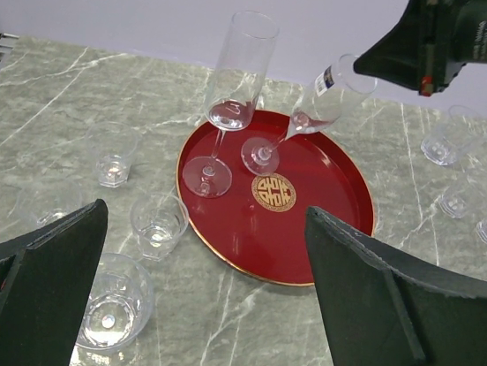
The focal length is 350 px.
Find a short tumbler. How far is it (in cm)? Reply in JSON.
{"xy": [158, 215], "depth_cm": 46.0}
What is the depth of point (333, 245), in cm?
11.0
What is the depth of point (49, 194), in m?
0.443
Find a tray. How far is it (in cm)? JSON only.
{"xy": [251, 226], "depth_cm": 47.7}
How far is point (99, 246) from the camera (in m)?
0.142
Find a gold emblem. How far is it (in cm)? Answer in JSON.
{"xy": [273, 191], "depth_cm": 52.4}
